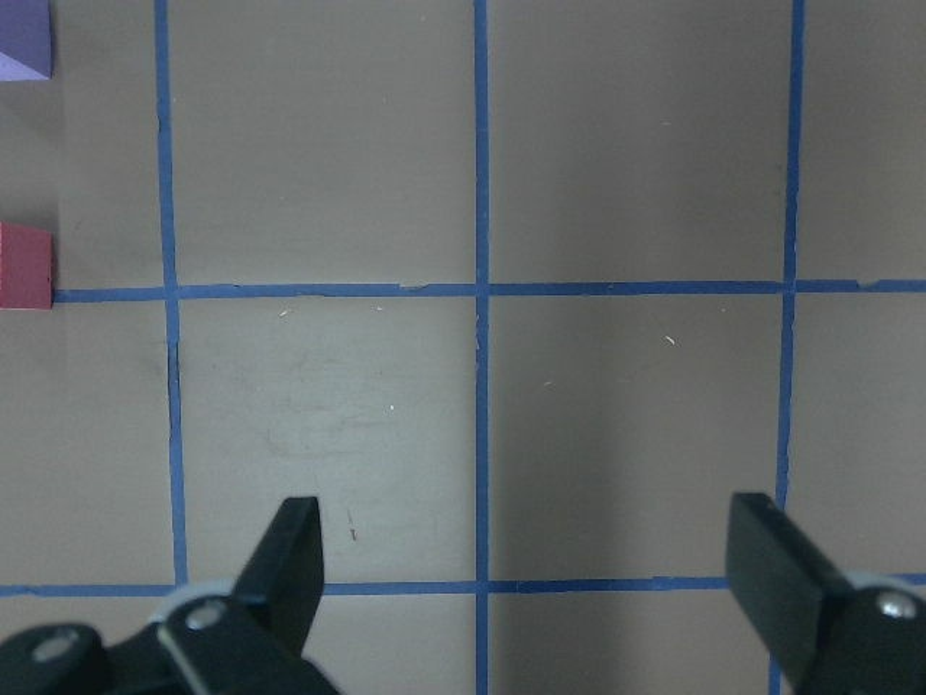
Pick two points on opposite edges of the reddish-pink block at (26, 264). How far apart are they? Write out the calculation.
Real size: about 5.7 cm
Edges: (26, 228), (26, 309)
Size in pixels = 309 - 228 = 81 px
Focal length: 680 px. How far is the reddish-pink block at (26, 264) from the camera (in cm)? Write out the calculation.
Depth = focal length * real size / size in pixels = 680 * 5.7 / 81 = 47.9 cm
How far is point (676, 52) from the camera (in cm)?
50.6
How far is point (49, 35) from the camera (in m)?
0.496
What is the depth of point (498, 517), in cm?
53.0
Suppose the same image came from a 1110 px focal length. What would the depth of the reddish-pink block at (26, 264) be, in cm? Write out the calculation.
Depth = focal length * real size / size in pixels = 1110 * 5.7 / 81 = 78.1 cm
